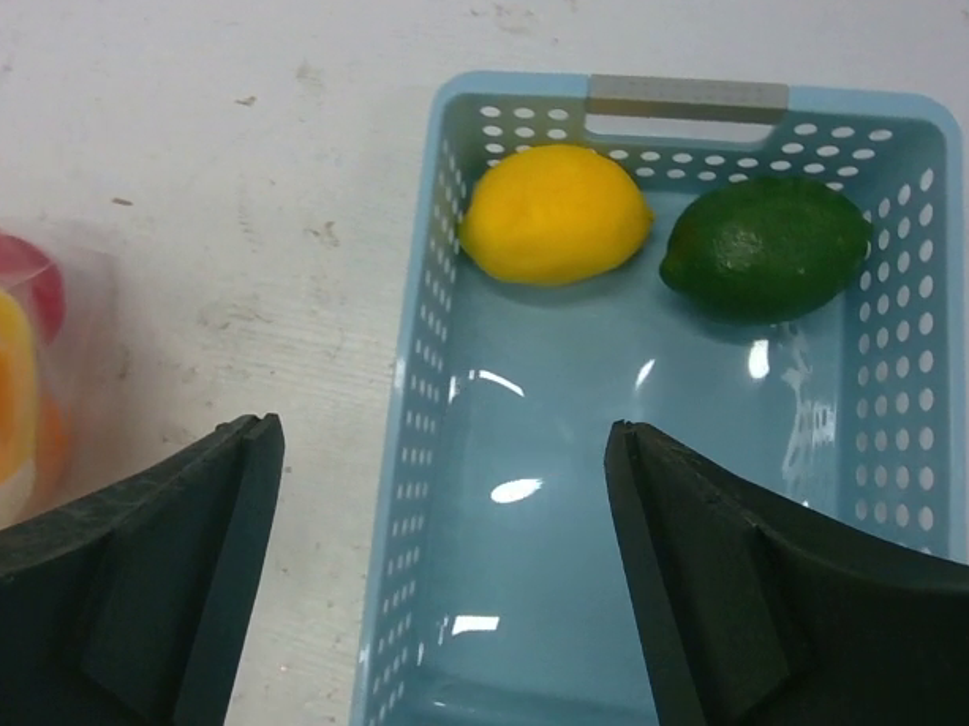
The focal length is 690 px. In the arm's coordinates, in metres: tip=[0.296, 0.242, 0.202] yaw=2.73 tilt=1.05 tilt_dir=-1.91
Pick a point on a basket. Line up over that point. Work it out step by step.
Basket: at (816, 400)
Going straight down, the gripper lands at: (499, 450)
Offset right in the picture ≈ 0.154 m
Offset up in the picture ≈ 0.022 m
Picture right, in the arm's axes = (cos(yaw), sin(yaw)) = (cos(2.73), sin(2.73)) = (-0.916, 0.400)
Picture up, in the arm's axes = (-sin(yaw), cos(yaw)) = (-0.400, -0.916)
Move = offset right × picture right + offset up × picture up = 0.154 × (-0.916, 0.400) + 0.022 × (-0.400, -0.916) = (-0.150, 0.041) m
Goal = tip + move = (0.296, 0.242) + (-0.150, 0.041) = (0.146, 0.283) m
Length of the move = √((-0.150)² + 0.041²) = 0.156 m
Lined up to begin with (within 0.02 m)? 0.156 ≥ 0.02, so no
